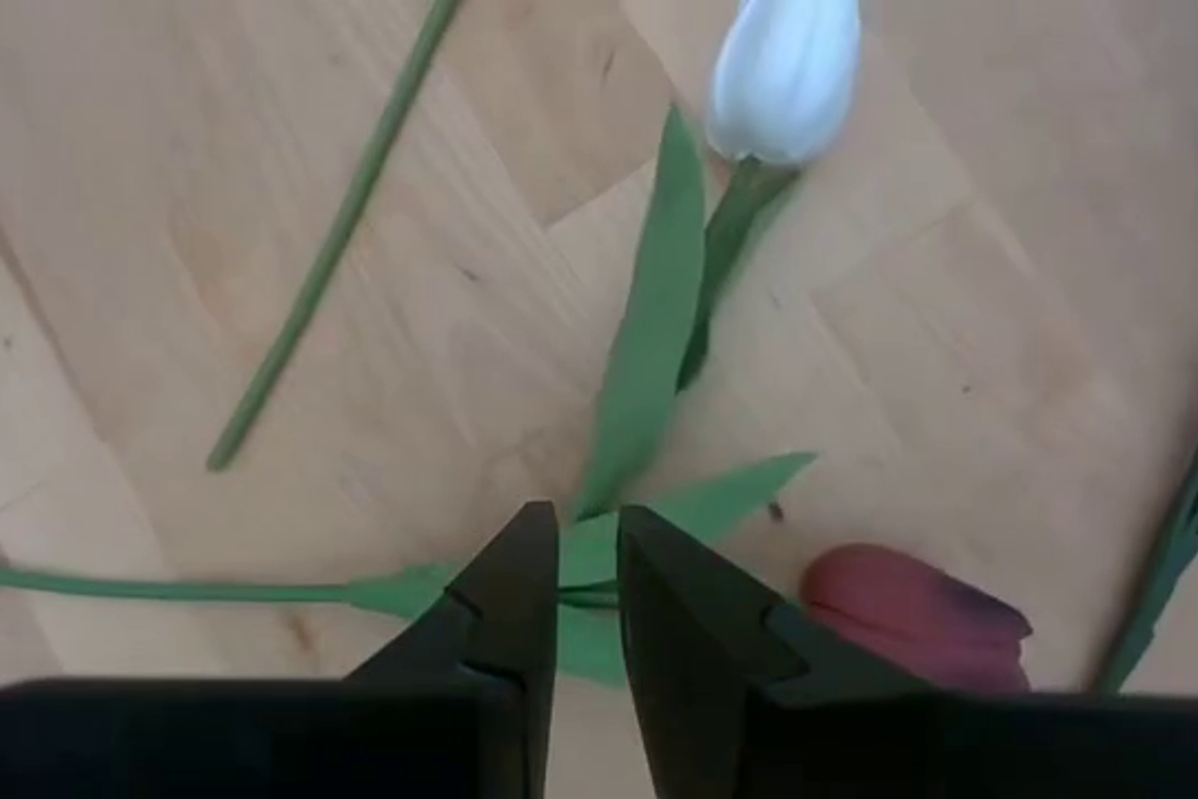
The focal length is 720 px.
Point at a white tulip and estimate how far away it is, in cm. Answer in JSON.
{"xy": [788, 63], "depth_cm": 15.2}
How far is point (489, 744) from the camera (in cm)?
3.5
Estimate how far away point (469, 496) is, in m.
0.191
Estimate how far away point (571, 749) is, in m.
0.186
